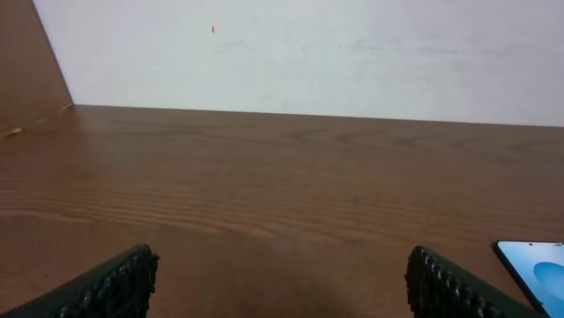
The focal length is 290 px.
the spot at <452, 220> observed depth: 34.6 cm
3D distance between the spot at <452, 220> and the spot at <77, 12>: 74.6 cm
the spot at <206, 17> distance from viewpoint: 54.1 cm
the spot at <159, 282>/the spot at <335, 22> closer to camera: The spot at <159, 282>
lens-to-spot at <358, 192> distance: 39.2 cm
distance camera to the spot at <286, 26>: 53.4 cm
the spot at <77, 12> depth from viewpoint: 56.1 cm
